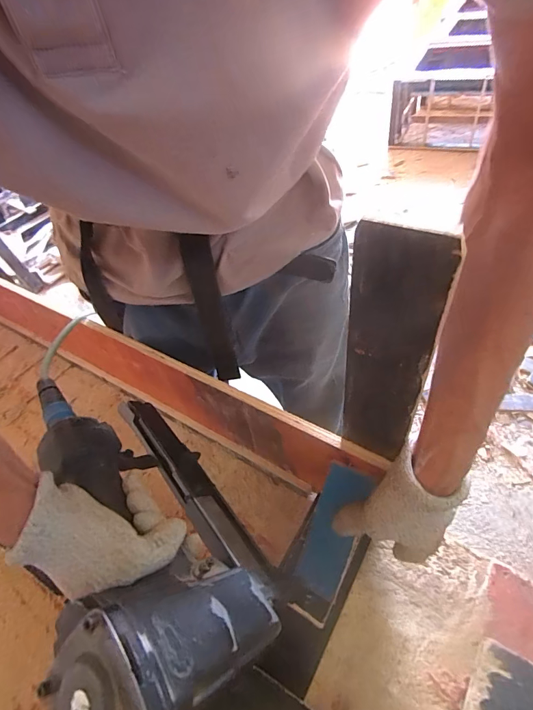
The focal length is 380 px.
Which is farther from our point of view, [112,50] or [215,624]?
[215,624]

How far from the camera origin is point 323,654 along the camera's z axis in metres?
0.393

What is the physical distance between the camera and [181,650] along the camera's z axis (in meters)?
0.225

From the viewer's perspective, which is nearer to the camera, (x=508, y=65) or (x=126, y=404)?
(x=508, y=65)

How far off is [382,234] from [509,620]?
45.0 centimetres

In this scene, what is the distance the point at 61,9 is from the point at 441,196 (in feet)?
8.590

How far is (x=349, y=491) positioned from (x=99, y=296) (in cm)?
36.5

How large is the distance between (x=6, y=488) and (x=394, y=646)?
16.00 inches

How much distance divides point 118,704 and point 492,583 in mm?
421

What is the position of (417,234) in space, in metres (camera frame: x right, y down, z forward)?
(0.081, -0.065, 0.205)

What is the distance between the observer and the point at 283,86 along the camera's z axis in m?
0.187

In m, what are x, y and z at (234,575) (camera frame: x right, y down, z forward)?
(-0.026, 0.178, 0.308)

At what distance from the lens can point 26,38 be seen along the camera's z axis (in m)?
0.150

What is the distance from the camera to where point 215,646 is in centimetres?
24.3

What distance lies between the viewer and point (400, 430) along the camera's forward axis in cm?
34.0

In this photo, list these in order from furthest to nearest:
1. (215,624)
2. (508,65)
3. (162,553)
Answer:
1. (162,553)
2. (215,624)
3. (508,65)

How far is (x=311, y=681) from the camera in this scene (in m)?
0.381

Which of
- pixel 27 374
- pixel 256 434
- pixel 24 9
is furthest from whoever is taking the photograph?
pixel 27 374

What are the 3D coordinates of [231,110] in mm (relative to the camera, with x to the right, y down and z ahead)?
(-18, -124, 193)

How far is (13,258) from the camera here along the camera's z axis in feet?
7.037

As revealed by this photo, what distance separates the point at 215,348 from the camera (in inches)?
18.86

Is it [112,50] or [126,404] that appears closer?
[112,50]

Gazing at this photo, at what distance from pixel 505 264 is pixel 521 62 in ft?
0.367
